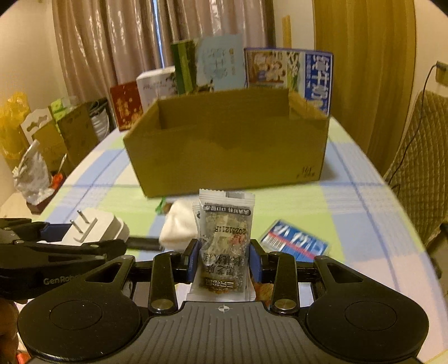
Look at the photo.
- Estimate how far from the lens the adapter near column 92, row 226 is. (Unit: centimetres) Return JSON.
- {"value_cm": 17.7}
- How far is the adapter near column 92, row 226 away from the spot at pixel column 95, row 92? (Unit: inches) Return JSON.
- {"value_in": 74.6}
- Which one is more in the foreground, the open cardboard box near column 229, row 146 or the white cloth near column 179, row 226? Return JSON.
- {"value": "white cloth"}
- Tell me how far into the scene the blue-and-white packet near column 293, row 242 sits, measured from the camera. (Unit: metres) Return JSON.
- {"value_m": 0.244}
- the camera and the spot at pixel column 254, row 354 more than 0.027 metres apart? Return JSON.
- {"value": true}
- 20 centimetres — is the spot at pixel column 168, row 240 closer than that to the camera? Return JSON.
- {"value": false}
